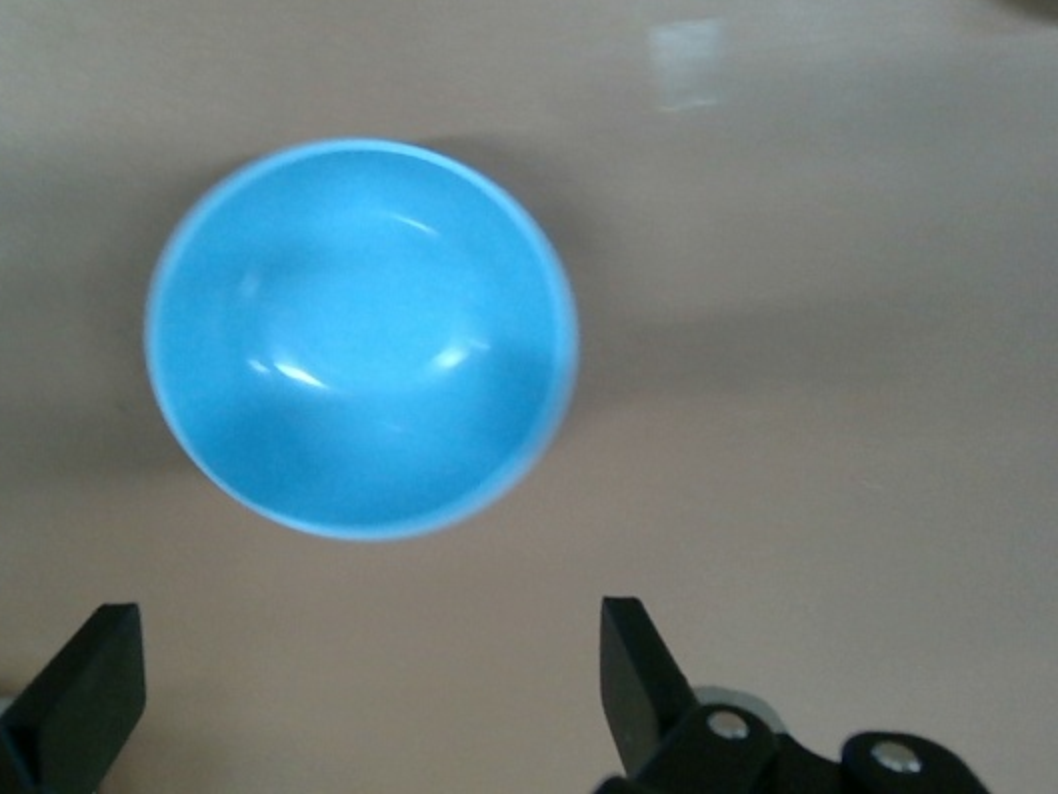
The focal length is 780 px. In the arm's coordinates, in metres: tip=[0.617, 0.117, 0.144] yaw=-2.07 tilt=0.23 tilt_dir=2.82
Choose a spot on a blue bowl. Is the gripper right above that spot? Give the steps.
Blue bowl: pixel (363, 329)
Where the gripper would land: (381, 379)
Offset right in the picture ≈ -0.006 m
Offset up in the picture ≈ 0.019 m
Picture right, in the arm's axes = (cos(yaw), sin(yaw)) = (cos(-2.07), sin(-2.07)) = (-0.479, -0.878)
Picture up, in the arm's axes = (-sin(yaw), cos(yaw)) = (0.878, -0.479)
Move = offset right * picture right + offset up * picture up = -0.006 * (-0.479, -0.878) + 0.019 * (0.878, -0.479) = (0.020, -0.004) m
Target = tip + move = (0.617, 0.117) + (0.020, -0.004) = (0.637, 0.113) m
Length of the move = sqrt(0.020^2 + (-0.004)^2) = 0.02040 m
Lined up (within 0.02 m)? 0.02040 >= 0.02, so no
